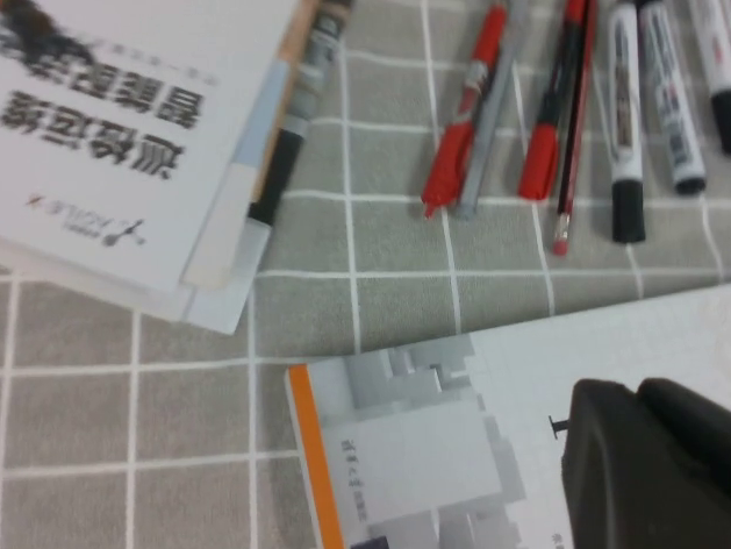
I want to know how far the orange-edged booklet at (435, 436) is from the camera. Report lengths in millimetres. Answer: 293 mm
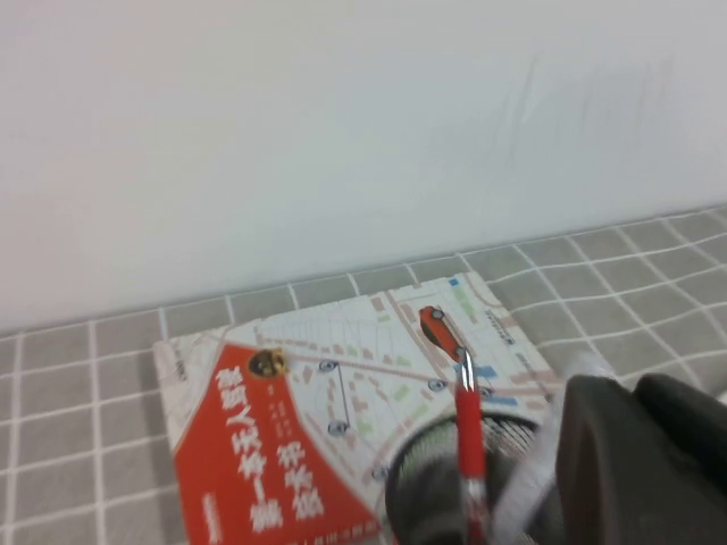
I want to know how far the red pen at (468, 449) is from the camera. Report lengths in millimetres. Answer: 298 mm
